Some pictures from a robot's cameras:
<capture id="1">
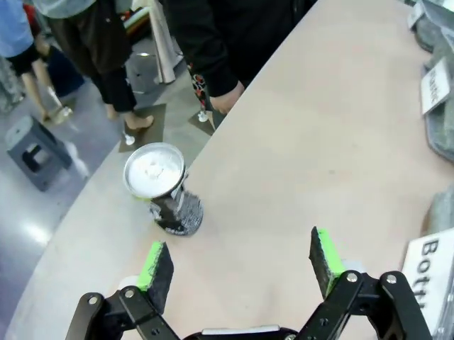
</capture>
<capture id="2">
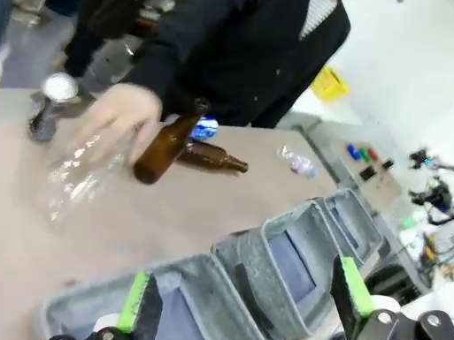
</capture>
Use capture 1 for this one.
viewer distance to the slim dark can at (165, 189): 199 mm.
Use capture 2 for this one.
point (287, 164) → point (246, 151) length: 187 mm.
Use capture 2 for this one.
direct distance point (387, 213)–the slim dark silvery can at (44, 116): 2107 mm.
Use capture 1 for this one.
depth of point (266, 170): 319 mm.
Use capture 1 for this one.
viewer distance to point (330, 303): 79 mm.
